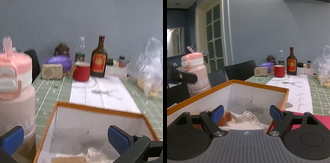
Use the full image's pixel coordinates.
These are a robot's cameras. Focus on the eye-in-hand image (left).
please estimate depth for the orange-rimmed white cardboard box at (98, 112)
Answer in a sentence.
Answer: Looking through the camera, the orange-rimmed white cardboard box at (98, 112) is about 35.6 cm away.
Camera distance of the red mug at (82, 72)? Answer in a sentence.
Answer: Looking through the camera, the red mug at (82, 72) is about 82.1 cm away.
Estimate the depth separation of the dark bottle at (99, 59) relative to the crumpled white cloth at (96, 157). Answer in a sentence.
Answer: Relative to the camera, the dark bottle at (99, 59) is deeper than the crumpled white cloth at (96, 157) by 57.6 cm.
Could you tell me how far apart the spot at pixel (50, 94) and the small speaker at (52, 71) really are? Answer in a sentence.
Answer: A string stretched from the spot at pixel (50, 94) to the small speaker at (52, 71) would measure 19.1 cm.
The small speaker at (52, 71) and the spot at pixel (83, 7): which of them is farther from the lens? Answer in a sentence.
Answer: Of the small speaker at (52, 71) and the spot at pixel (83, 7), the one with the larger depth is the spot at pixel (83, 7).
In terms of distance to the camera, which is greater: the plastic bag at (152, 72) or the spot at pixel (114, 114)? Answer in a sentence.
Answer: Of the plastic bag at (152, 72) and the spot at pixel (114, 114), the one with the larger depth is the plastic bag at (152, 72).
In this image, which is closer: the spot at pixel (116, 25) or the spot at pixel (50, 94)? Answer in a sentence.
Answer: Between the spot at pixel (116, 25) and the spot at pixel (50, 94), the one that comes first in depth is the spot at pixel (50, 94).
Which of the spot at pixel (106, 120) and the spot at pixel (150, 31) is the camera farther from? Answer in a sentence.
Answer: Between the spot at pixel (106, 120) and the spot at pixel (150, 31), the object deeper in the scene is the spot at pixel (150, 31).
